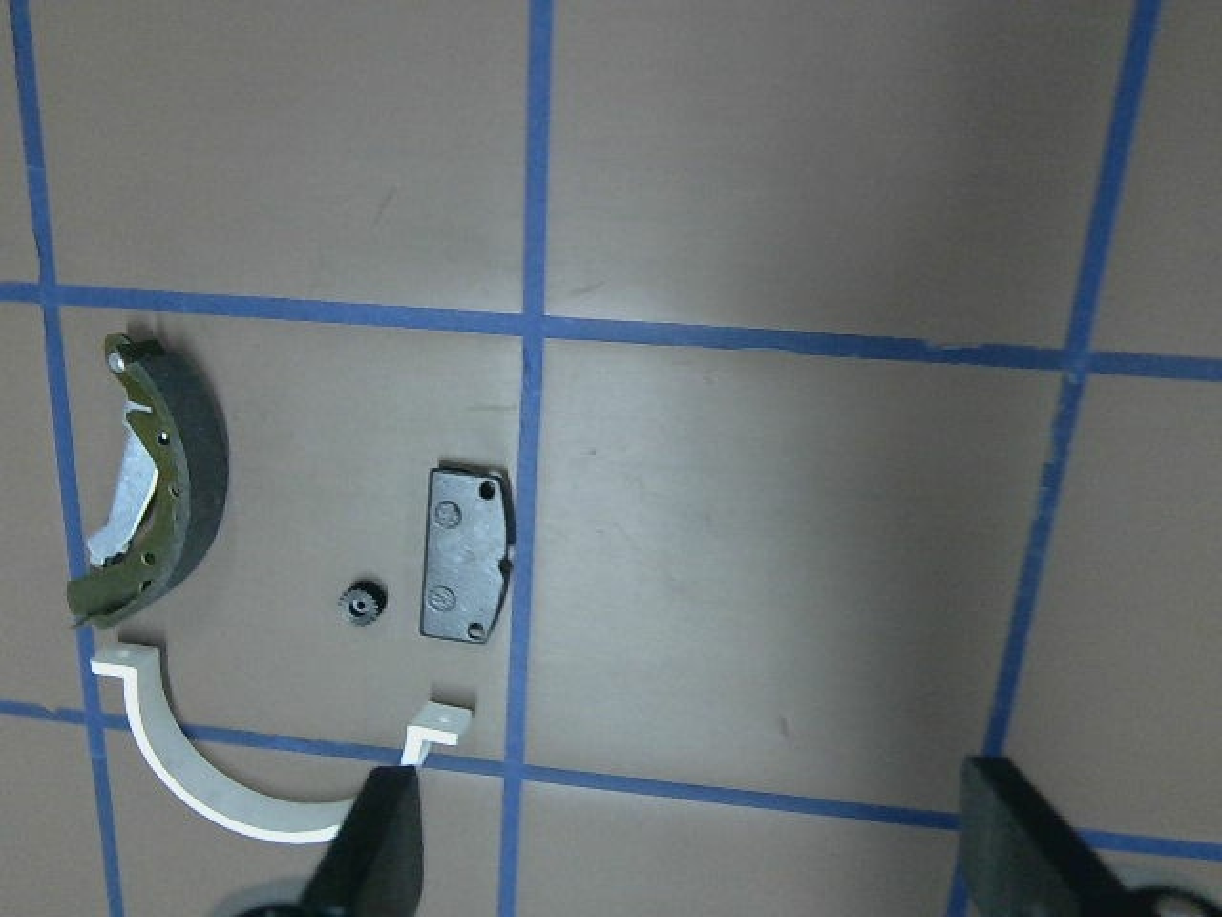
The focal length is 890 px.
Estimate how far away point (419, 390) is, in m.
0.424
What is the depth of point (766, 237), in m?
0.387
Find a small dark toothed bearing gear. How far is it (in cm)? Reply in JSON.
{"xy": [363, 600], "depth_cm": 44.6}
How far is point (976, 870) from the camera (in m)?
0.139
